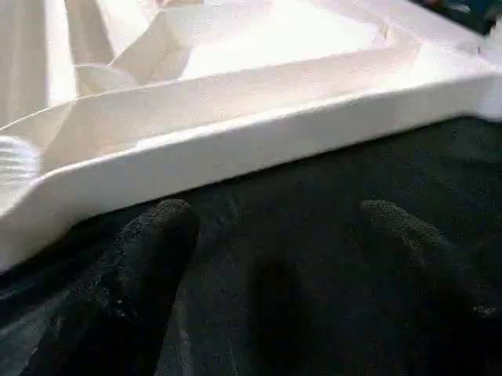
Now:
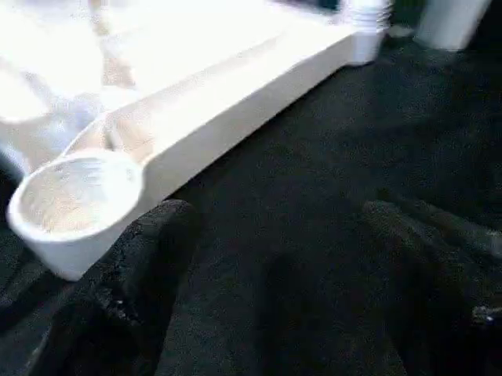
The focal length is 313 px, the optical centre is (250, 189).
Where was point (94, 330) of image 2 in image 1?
on the gripper
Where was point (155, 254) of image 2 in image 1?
on the gripper
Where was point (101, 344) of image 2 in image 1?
on the gripper
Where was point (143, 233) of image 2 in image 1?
on the gripper
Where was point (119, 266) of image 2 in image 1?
on the gripper
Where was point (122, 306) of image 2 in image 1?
on the gripper
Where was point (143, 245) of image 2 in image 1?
on the gripper
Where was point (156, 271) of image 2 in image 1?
on the gripper
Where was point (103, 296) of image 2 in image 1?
on the gripper
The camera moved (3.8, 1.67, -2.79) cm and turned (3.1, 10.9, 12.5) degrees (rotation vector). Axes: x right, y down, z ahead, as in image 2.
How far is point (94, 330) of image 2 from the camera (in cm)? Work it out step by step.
Same point in image 1: it moves with the camera, so can't triangulate
Estimated depth ≈ 5.4 cm
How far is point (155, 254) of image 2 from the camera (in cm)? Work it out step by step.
Same point in image 1: it moves with the camera, so can't triangulate
Estimated depth ≈ 7.2 cm
